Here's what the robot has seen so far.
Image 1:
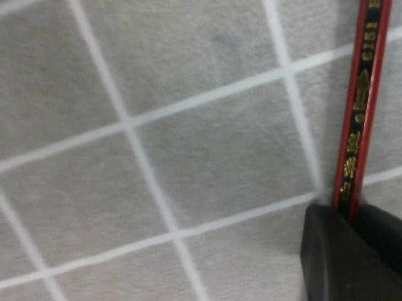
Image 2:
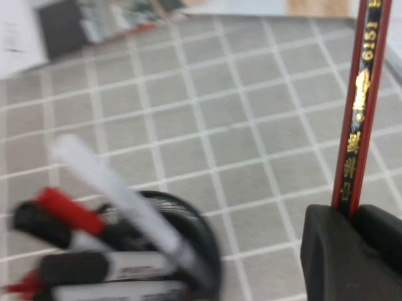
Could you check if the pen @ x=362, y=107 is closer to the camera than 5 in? Yes.
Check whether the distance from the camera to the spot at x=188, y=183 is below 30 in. Yes.
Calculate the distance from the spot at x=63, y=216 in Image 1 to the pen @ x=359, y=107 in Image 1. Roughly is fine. 4 in.
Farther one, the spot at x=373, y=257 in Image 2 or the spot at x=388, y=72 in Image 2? The spot at x=388, y=72 in Image 2.
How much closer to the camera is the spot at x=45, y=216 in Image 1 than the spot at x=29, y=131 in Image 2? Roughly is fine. 10 in.
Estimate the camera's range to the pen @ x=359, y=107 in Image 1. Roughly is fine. 4 in.
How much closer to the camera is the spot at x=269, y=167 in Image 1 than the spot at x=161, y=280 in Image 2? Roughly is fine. 5 in.
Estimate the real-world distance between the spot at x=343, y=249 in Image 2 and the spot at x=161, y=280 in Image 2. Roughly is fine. 7 in.
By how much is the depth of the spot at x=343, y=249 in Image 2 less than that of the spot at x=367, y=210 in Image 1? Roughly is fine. 1 in.
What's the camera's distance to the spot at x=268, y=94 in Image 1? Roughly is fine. 4 in.
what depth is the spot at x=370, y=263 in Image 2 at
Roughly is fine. 3 in.
